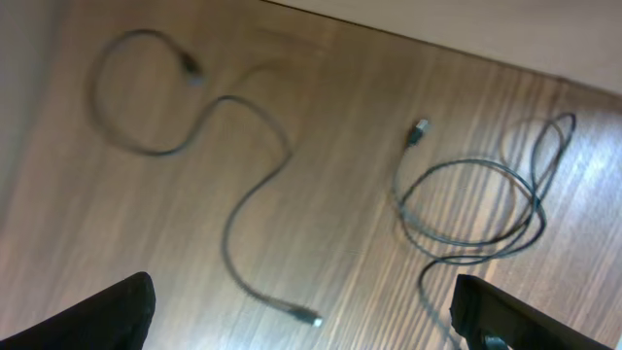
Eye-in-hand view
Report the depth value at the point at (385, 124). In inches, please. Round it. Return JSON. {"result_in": 15}
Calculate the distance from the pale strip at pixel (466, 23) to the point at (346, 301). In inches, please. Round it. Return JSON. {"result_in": 13}
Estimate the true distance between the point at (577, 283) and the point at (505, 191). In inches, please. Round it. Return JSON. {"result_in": 5}
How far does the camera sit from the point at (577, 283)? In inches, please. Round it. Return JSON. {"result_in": 13}
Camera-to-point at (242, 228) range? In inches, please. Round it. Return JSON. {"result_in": 16}
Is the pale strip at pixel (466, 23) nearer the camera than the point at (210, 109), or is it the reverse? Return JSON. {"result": "pale strip at pixel (466, 23)"}
